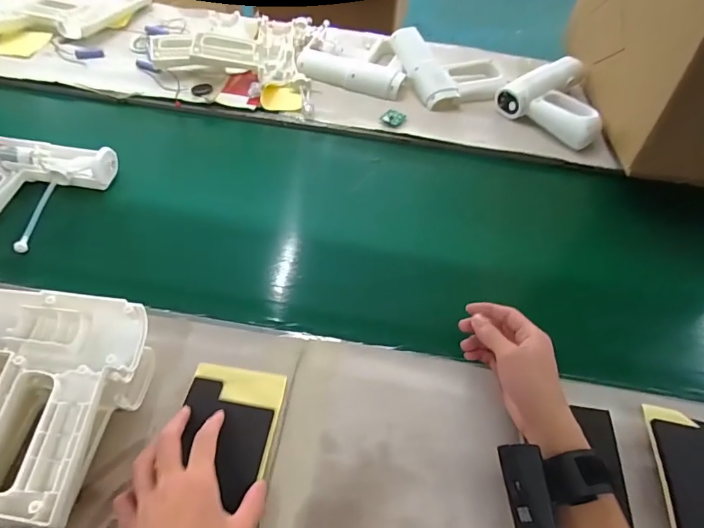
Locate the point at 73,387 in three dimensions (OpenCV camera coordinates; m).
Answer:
(-0.247, 0.109, 0.388)

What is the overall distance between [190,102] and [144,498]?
0.648 meters

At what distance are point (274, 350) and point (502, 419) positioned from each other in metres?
0.253

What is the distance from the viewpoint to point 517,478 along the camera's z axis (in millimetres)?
366

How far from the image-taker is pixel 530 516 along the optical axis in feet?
1.160

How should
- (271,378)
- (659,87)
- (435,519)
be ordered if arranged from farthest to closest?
(659,87) > (271,378) > (435,519)

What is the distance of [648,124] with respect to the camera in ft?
2.099

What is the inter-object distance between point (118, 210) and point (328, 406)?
1.544 feet

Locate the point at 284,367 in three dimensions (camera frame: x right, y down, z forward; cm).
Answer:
(-7.4, 11.3, 48.3)

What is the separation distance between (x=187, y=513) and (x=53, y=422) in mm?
142

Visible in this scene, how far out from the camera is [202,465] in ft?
1.177

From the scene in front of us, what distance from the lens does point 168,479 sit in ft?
1.123

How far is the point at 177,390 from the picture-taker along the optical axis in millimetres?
465

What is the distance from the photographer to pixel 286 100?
79.2cm

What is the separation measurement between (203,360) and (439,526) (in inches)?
11.32

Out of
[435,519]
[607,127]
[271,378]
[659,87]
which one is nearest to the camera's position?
[435,519]

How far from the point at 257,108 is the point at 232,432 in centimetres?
56.4

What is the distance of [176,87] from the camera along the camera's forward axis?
80.1 centimetres

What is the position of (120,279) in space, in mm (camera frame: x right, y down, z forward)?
(-358, 24, 680)

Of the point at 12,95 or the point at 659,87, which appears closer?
the point at 659,87

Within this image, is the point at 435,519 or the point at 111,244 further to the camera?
the point at 111,244

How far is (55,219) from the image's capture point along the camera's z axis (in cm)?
63.0

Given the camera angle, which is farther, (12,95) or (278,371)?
(12,95)
